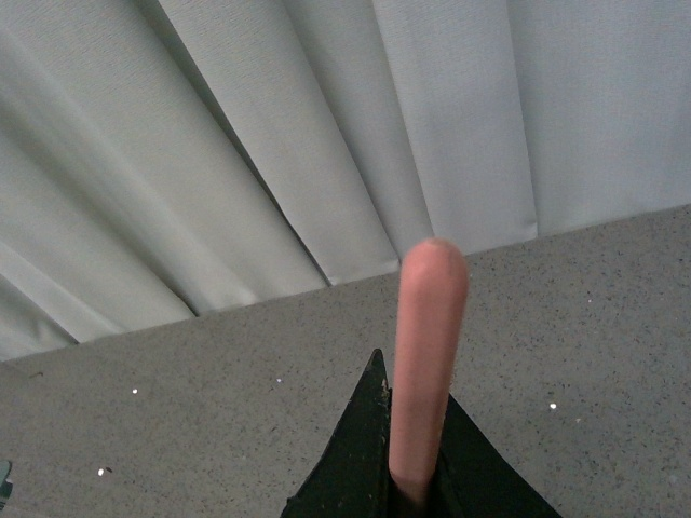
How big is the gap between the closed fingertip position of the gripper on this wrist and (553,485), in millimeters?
256

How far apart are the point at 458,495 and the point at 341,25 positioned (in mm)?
315

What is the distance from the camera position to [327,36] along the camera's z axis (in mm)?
309

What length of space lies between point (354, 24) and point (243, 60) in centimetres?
8.2

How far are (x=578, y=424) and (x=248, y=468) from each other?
268 mm

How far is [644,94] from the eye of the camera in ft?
1.046

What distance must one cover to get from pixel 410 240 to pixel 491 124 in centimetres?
14.9

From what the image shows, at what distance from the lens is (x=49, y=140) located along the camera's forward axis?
15.21 inches

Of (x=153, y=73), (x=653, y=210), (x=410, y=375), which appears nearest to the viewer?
(x=410, y=375)

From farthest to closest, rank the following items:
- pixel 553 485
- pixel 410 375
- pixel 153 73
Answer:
pixel 153 73 → pixel 553 485 → pixel 410 375

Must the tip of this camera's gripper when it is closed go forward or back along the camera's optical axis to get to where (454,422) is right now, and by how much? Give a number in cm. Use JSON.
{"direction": "back", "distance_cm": 2.7}

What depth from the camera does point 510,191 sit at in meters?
0.381

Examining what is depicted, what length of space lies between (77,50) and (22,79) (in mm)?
70

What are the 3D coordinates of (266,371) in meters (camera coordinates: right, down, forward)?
(-0.081, 0.110, 0.438)

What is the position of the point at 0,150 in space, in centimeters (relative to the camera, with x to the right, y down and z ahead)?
(-30.4, -10.0, 37.5)

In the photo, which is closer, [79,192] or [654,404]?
[654,404]

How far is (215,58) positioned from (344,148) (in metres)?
0.123

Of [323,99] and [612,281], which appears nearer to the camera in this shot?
[323,99]

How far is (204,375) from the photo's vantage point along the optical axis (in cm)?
46.6

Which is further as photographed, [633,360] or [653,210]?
[653,210]

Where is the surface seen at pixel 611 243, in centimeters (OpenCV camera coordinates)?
(24.1, -1.9, 38.6)

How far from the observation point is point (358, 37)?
0.304 meters

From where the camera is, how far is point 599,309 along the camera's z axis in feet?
1.149

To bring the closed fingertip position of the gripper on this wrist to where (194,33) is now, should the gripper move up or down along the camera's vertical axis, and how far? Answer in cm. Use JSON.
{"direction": "up", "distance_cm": 17.0}

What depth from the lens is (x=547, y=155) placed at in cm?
38.1

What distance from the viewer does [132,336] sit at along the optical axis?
0.558 metres

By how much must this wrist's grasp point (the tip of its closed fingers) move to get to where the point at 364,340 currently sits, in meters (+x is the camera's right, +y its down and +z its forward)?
(0.010, 0.051, 0.317)
